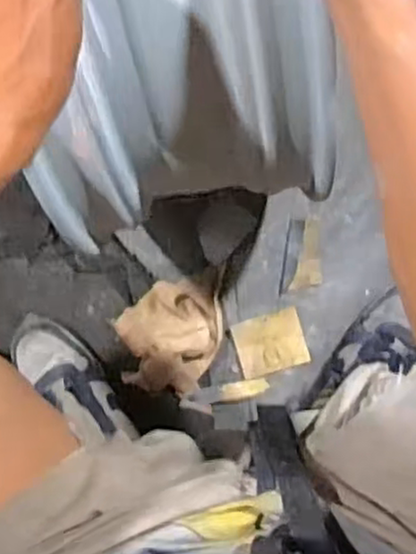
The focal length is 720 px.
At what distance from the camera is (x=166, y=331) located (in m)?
0.812

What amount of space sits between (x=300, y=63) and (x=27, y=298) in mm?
503

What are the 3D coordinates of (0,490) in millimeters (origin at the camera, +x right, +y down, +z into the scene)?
(-146, 150, 486)

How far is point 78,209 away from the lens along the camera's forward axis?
54.3 centimetres

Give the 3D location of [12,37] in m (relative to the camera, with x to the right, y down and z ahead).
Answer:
(-0.101, -0.122, 0.374)

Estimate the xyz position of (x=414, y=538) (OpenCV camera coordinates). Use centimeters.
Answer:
(14.4, 18.3, 49.3)

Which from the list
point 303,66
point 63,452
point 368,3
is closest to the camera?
point 368,3

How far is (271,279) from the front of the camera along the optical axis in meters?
0.835

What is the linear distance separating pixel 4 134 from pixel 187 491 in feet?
0.933

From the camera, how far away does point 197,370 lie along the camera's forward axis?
818 mm

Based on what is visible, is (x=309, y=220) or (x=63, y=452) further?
(x=309, y=220)

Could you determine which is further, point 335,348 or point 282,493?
point 335,348

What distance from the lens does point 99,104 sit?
49.1 centimetres

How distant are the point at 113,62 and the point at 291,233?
396 mm

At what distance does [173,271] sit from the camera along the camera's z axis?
837mm

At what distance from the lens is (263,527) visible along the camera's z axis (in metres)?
0.498

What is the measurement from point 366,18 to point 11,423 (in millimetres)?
342

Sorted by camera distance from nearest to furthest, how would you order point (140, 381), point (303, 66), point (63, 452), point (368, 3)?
point (368, 3) < point (303, 66) < point (63, 452) < point (140, 381)

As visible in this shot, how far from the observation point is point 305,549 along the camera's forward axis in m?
0.471

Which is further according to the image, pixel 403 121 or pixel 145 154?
pixel 145 154

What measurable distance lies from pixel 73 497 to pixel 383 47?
1.176 feet

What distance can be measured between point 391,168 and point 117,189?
0.228 m

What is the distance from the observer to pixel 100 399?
30.76 inches
